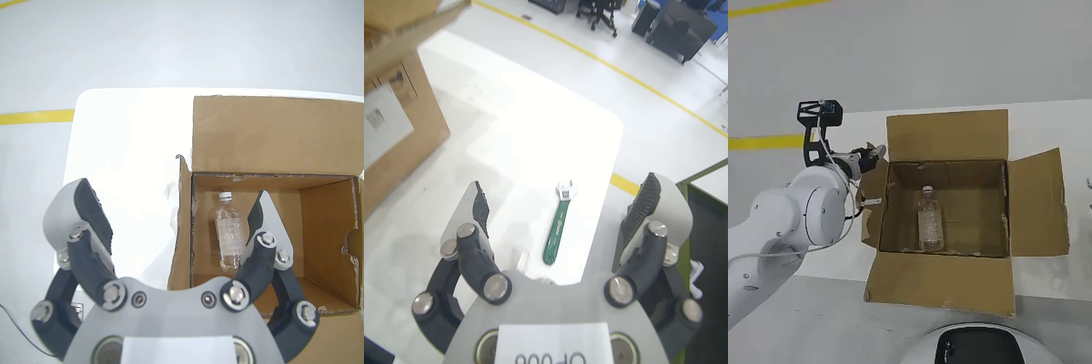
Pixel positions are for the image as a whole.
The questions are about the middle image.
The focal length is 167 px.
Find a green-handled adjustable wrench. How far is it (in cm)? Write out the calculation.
Location: (557, 224)
Endpoints: (550, 265), (568, 179)
Size in pixels = √((568 − 550)² + (265 − 179)²) = 88 px
True size ≈ 15.6 cm
Depth = focal length × true size / size in pixels = 167 × 15.6 / 88 = 29.6 cm
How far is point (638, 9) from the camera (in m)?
3.16
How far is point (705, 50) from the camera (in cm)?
358.5
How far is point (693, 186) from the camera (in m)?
0.63
